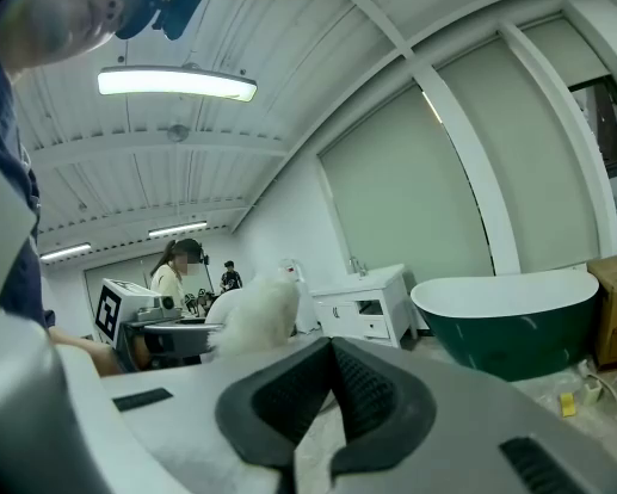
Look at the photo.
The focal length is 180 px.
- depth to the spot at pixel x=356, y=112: 162.7 centimeters
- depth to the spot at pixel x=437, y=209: 134.9 centimeters
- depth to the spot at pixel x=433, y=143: 123.9 centimeters
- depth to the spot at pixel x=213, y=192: 303.4 centimeters
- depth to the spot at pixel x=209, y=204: 328.2 centimeters
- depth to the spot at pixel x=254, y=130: 194.7 centimeters
